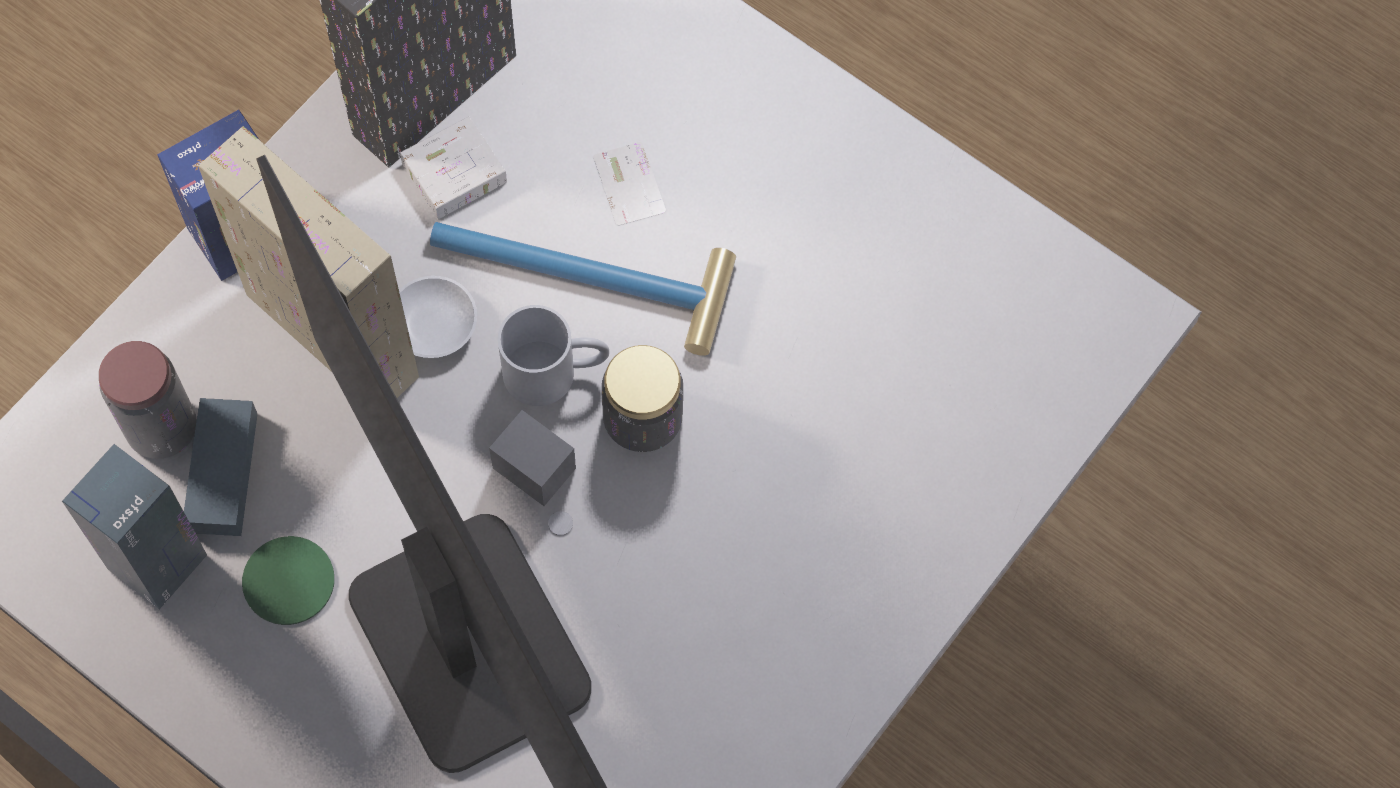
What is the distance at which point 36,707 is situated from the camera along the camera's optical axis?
317.8 cm

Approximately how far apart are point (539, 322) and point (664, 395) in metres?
0.164

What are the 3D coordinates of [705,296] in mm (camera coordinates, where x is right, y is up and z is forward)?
(6, 98, 2438)

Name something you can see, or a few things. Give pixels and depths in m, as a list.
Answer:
- block [532, 458]: 2.336 m
- box [333, 241]: 2.166 m

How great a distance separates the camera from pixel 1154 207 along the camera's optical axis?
3.485 m

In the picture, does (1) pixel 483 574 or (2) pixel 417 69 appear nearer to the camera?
(1) pixel 483 574

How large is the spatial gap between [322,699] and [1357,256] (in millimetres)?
1811

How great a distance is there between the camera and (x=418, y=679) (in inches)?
90.52

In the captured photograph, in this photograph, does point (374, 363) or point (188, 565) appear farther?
point (188, 565)

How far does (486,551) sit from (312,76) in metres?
1.390

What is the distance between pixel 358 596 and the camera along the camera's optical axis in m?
2.329

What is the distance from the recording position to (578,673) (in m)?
2.304

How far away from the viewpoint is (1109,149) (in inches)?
138.56

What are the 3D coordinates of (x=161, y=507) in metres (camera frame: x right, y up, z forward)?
(-0.486, -0.102, 2.182)

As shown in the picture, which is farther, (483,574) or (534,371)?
(534,371)

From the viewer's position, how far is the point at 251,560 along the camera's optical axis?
2.347m

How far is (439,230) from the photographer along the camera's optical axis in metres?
2.460

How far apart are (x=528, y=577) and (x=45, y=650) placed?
1128 mm
